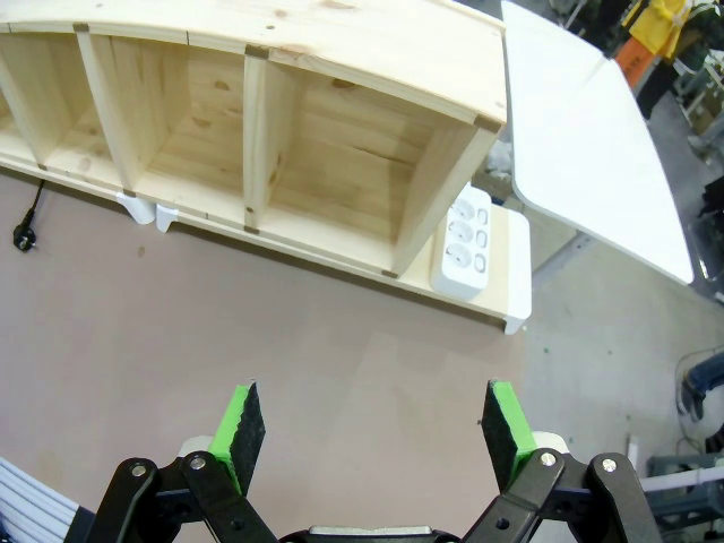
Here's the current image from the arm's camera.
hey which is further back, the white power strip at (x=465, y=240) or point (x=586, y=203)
point (x=586, y=203)
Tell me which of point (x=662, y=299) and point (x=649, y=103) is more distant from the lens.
point (x=649, y=103)
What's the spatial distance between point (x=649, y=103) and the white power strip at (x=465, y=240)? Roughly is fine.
around 364 centimetres
